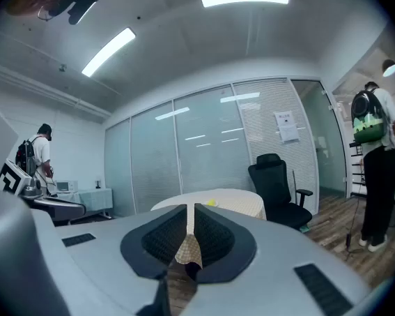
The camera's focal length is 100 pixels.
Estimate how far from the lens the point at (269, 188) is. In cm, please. 117.1 cm
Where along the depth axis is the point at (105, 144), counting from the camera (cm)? 221.8 cm
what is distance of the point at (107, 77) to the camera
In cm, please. 160.3 cm
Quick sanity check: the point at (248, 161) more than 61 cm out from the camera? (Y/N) Y
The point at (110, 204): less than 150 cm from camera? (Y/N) N
